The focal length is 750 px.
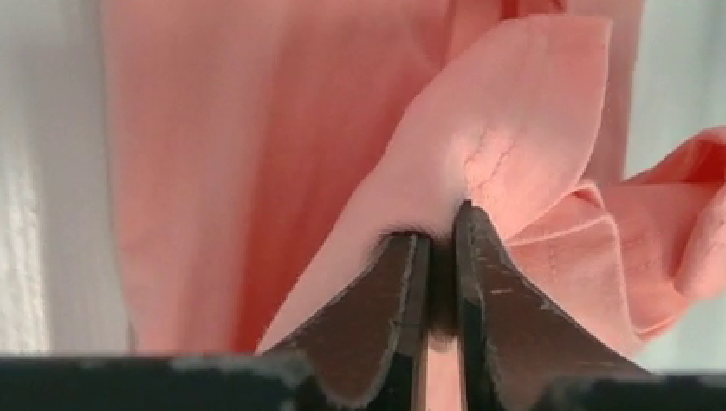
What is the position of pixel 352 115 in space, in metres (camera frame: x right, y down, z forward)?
(-0.003, -0.026, 0.217)

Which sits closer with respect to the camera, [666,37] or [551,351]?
[551,351]

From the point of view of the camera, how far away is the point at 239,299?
217mm

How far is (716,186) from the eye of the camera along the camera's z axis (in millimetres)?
188

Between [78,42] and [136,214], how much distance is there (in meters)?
0.044

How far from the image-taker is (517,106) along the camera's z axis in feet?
0.509

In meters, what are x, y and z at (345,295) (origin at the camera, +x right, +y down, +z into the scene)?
(-0.002, 0.012, 0.101)

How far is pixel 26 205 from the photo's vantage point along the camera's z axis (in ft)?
0.587

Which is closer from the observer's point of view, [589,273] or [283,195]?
[589,273]

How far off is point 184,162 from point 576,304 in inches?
4.06

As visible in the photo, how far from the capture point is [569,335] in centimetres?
8.4

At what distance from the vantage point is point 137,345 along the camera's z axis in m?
0.206

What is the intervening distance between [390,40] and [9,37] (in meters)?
0.097

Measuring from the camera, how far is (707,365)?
18.74 inches

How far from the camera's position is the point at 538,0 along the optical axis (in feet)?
0.773

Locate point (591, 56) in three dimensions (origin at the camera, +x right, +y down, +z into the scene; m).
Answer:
(0.052, -0.034, 0.164)

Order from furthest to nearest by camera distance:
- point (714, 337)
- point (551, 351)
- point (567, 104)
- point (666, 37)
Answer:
point (714, 337), point (666, 37), point (567, 104), point (551, 351)

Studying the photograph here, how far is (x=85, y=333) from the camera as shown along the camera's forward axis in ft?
0.646

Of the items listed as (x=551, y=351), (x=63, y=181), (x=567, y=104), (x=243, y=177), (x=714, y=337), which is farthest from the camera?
(x=714, y=337)

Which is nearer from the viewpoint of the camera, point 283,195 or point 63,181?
point 63,181

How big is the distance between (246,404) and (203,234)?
6.94 inches

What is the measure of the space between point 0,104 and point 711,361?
1.480 feet

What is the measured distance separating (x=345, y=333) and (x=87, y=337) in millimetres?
129
